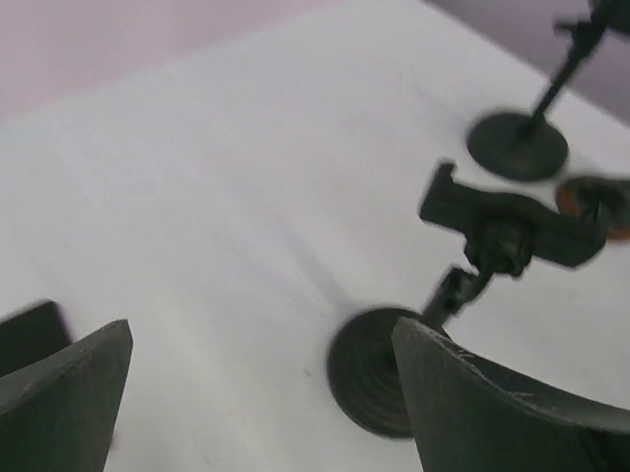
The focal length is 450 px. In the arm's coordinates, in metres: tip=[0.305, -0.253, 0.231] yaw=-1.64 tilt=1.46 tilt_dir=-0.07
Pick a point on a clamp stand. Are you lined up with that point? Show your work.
Clamp stand: at (508, 229)
Going straight down, the gripper lands at: (260, 459)
Error right in the image ≈ 0.111 m
Error up in the image ≈ 0.060 m
Image right, in the arm's axes = (cos(yaw), sin(yaw)) = (cos(-1.64), sin(-1.64)) = (-0.069, -0.998)
Image up, in the arm's axes = (-sin(yaw), cos(yaw)) = (0.998, -0.069)
Move = error right × image right + error up × image up = 0.111 × (-0.069, -0.998) + 0.060 × (0.998, -0.069) = (0.052, -0.115) m
New position = tip + move = (0.305, -0.253) + (0.052, -0.115) = (0.357, -0.368) m
Distance to move = √(0.052² + (-0.115)²) = 0.126 m
Lined up (within 0.02 m)? 0.126 ≥ 0.02, so no
